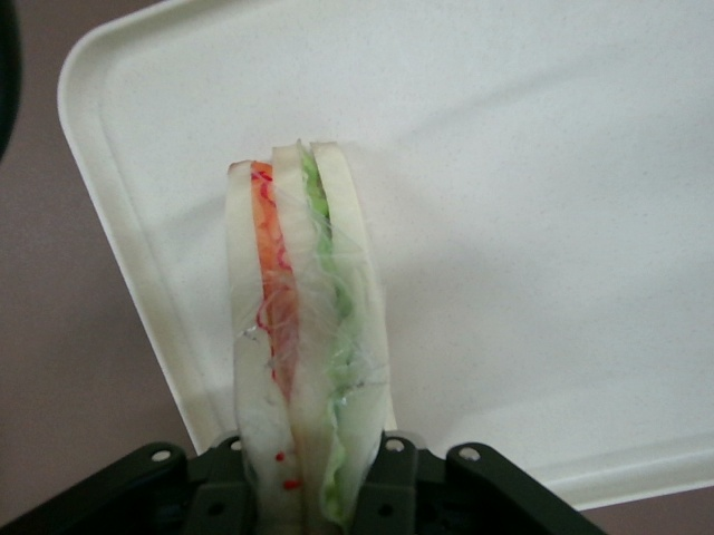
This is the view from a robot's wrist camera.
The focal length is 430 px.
Between the surface at (111, 30) and the sandwich at pixel (305, 333), the object deeper in the scene is the surface at (111, 30).
Between the cream-beige tray at pixel (536, 222) and the surface at (77, 407), the object deeper in the scene is the surface at (77, 407).
The surface at (614, 292) lies at roughly 19 centimetres from the camera.
In this image, the depth of the surface at (25, 117) is roughly 20 centimetres.
The surface at (65, 186) has a depth from the camera of 20 centimetres.
The cream-beige tray at pixel (536, 222) lies at a distance from the surface at (77, 407) of about 25 centimetres.
The distance between the camera and the surface at (498, 73) comes out to 18 centimetres.
